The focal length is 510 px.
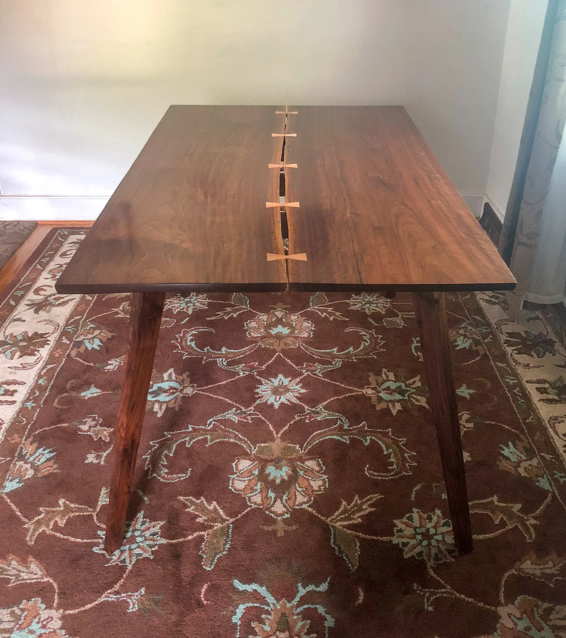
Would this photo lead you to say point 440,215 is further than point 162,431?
No

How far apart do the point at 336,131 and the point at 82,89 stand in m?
1.30

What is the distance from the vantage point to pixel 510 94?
2.13 m

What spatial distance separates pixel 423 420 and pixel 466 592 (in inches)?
18.9

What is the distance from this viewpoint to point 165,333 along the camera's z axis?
181 centimetres

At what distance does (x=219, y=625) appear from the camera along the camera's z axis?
3.24 ft

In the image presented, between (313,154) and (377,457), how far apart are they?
34.7 inches

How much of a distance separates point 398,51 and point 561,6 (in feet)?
2.57

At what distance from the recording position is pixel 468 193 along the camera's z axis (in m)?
2.49

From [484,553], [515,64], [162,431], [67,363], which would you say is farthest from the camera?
[515,64]

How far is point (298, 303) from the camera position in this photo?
1976mm

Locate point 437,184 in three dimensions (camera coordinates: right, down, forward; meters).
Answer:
(0.39, -0.34, 1.29)

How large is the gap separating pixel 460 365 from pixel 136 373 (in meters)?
1.06

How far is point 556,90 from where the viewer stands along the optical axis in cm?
154

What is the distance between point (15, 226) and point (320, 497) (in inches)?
83.6

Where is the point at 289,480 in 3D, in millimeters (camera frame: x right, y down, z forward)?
(17, 405, 1272)

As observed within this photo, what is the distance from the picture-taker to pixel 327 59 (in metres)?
2.21

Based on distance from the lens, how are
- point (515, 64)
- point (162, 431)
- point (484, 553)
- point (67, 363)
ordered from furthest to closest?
point (515, 64) > point (67, 363) > point (162, 431) > point (484, 553)

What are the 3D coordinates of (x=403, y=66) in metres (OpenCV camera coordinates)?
(0.53, -1.10, 2.22)

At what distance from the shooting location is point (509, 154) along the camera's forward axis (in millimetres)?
2170

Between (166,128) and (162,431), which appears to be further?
(166,128)

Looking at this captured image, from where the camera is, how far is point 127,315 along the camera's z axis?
191 cm

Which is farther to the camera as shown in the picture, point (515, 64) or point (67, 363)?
point (515, 64)
